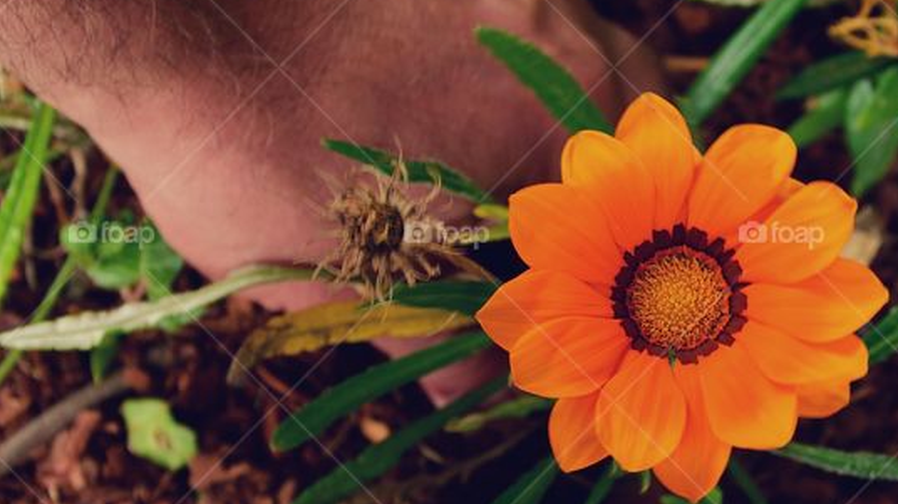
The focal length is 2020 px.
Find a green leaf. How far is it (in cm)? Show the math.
Location: (139, 312)
Endpoints: (2, 345), (310, 272)
Size in the image = √((310 − 2)² + (345 − 272)²) = 317 px
Actual size ≈ 7.1 cm
Depth = focal length × actual size / size in the image = 2020 × 7.1 / 317 = 45.2 cm
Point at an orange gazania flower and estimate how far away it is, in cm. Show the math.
Location: (681, 298)
Endpoints: (483, 322), (872, 272)
Size in the image = √((872 − 483)² + (322 − 272)²) = 392 px
Actual size ≈ 6.7 cm
Depth = focal length × actual size / size in the image = 2020 × 6.7 / 392 = 34.5 cm
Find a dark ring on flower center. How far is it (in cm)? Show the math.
Location: (721, 298)
Endpoints: (620, 267), (744, 318)
Size in the image = √((744 − 620)² + (318 − 267)²) = 134 px
Actual size ≈ 2.3 cm
Depth = focal length × actual size / size in the image = 2020 × 2.3 / 134 = 34.7 cm
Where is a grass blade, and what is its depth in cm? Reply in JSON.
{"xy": [9, 226], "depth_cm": 47.2}
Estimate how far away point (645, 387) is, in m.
0.35
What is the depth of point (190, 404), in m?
0.49
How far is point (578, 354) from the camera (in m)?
0.34
